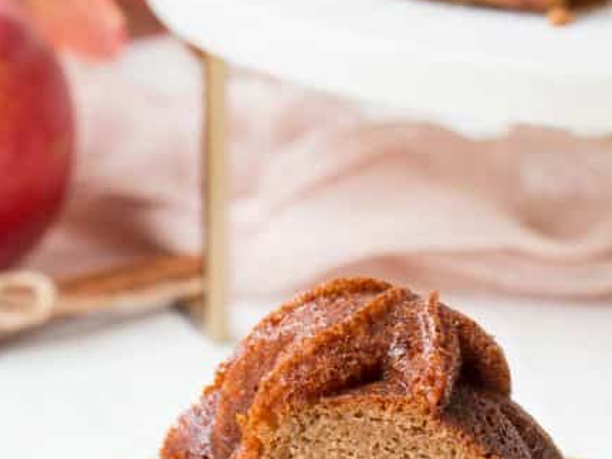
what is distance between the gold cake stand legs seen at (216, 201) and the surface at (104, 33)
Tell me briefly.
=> Looks like 127 millimetres.
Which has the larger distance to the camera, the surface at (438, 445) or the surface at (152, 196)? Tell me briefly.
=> The surface at (152, 196).
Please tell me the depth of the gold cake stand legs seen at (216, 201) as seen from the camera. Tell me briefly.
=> 794 millimetres.
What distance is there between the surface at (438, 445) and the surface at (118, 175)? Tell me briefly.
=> roughly 334 millimetres
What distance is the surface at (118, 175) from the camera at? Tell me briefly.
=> It's 874 millimetres away.
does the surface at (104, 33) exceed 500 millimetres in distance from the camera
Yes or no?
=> yes
